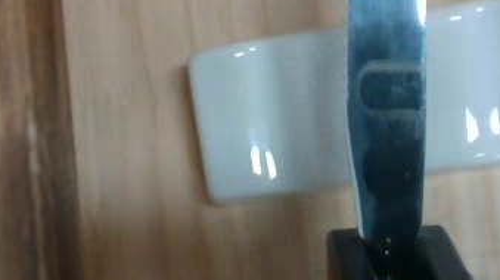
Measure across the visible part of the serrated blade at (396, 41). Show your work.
Actual size ≈ 1.4 cm
Edges: (348, 41), (424, 41)
Size in the image = 424 - 348 = 76 px
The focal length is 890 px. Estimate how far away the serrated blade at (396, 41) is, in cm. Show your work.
Distance from the camera = focal length * actual size / size in the image = 890 * 1.4 / 76 = 16.4 cm
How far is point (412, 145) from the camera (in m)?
0.177
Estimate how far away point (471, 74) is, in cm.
23.0
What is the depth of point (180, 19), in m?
0.265
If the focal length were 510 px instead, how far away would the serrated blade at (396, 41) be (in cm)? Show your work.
Distance from the camera = focal length * actual size / size in the image = 510 * 1.4 / 76 = 9.4 cm
